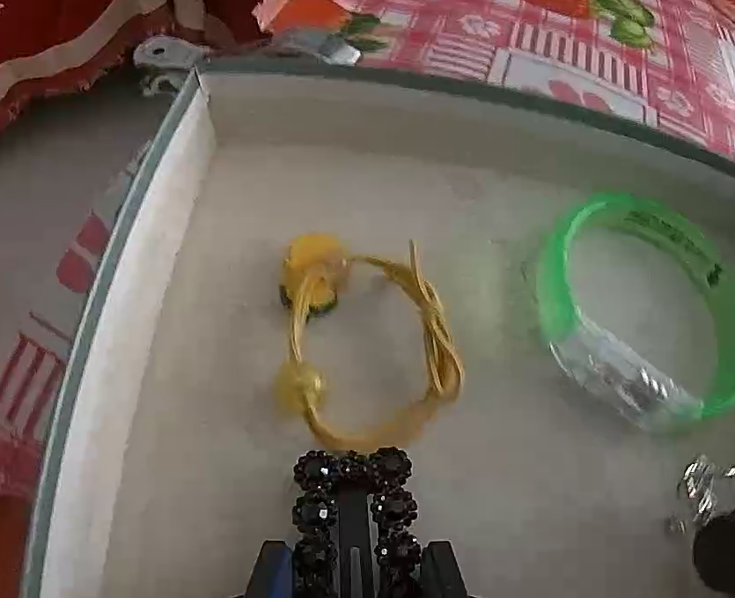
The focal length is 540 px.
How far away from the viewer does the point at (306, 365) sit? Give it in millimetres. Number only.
137
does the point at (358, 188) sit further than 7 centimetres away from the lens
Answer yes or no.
Yes.
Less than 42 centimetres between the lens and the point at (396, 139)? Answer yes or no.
Yes.
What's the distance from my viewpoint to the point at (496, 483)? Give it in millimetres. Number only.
130
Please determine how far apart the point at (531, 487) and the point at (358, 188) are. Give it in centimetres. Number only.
10.3
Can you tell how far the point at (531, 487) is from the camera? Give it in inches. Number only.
5.1
